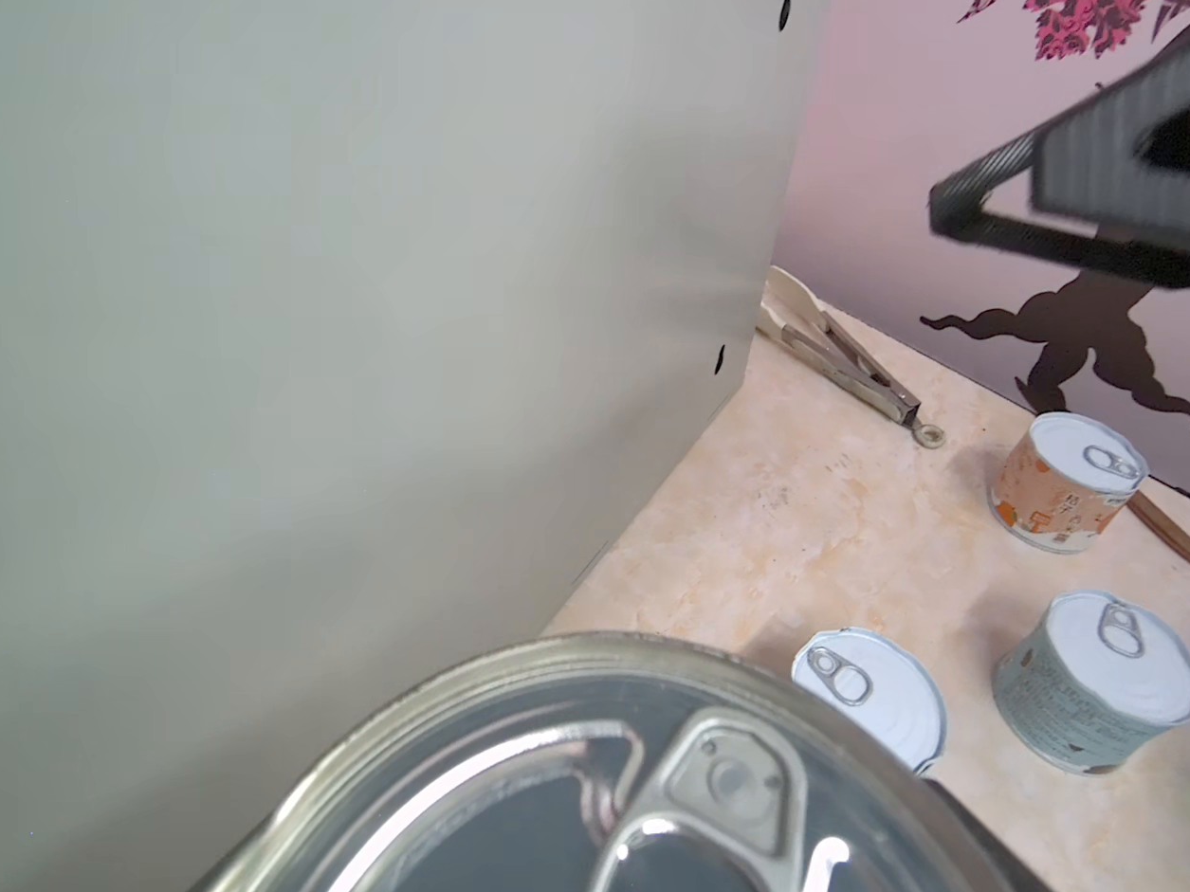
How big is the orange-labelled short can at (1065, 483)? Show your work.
True span: about 9.6 cm
Endpoints: (1026, 541), (1105, 426)
Apparent span = sqrt((1105 - 1026)^2 + (541 - 426)^2) = 140 px
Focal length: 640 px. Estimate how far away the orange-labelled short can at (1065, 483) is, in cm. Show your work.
Depth = focal length * true span / apparent span = 640 * 9.6 / 140 = 43.9 cm
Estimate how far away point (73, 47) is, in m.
0.11
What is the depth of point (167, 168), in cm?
12.5
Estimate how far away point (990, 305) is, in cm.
63.9
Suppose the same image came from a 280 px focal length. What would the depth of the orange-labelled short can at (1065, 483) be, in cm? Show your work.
Depth = focal length * true span / apparent span = 280 * 9.6 / 140 = 19.2 cm
